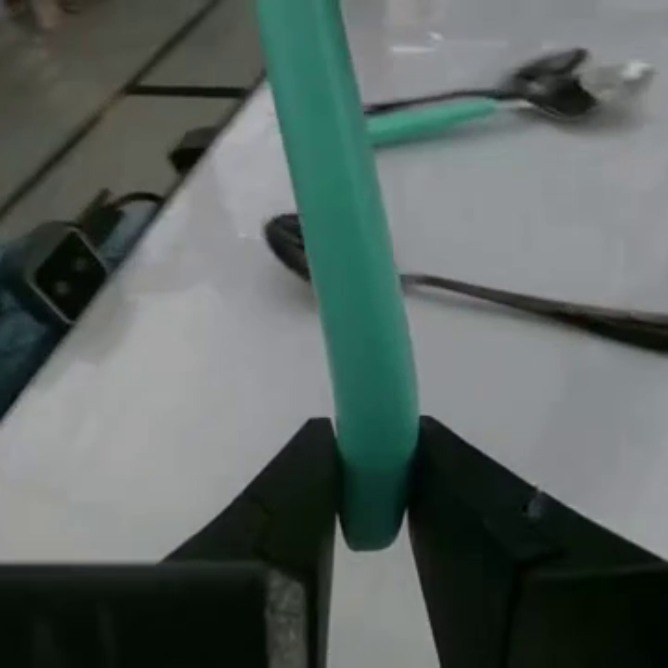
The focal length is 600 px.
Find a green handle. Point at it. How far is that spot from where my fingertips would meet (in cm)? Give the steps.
Where the fingertips would meet: at (364, 441), depth ≈ 10.9 cm
Green handle: at (307, 49), depth ≈ 7.3 cm
Forward = object depth − fingertip depth = 7.3 − 10.9 = -3.6 cm
Right of the fingertips ≈ -1.0 cm
Down from the fingertips ≈ -5.4 cm
Straight-line distance = √(forward² + right² + down²) = √((-3.6)² + (-1.0)² + (-5.4)²) = 6.6 cm
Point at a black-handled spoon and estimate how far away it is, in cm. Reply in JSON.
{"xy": [661, 333], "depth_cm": 24.4}
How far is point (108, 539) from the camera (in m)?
0.26
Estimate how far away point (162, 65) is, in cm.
236.2
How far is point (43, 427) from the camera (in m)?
0.30
